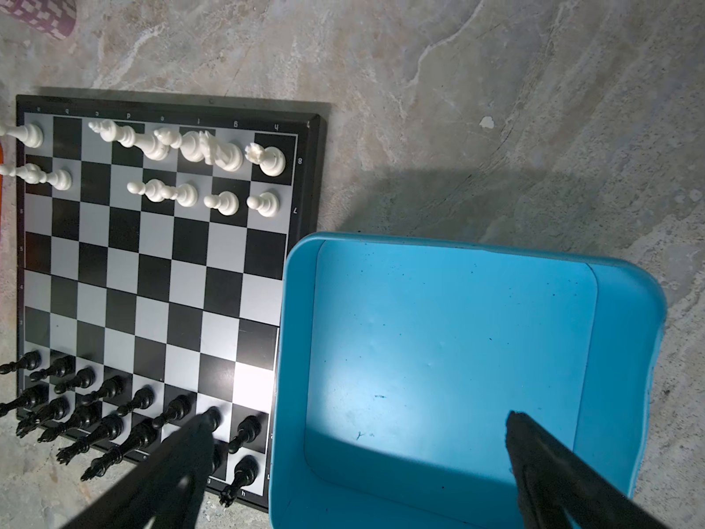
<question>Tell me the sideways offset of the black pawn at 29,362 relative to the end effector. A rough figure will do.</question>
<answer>Left: 11 inches.</answer>
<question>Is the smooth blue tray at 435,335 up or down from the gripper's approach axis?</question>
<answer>Down.</answer>
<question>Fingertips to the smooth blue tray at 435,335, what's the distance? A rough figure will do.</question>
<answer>5 inches.</answer>
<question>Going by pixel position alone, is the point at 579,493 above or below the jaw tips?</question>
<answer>Below.</answer>
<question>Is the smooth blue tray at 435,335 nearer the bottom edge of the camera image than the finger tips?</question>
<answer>No.</answer>
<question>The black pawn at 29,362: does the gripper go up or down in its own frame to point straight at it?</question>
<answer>Down.</answer>
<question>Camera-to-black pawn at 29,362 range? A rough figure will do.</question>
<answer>10 inches.</answer>
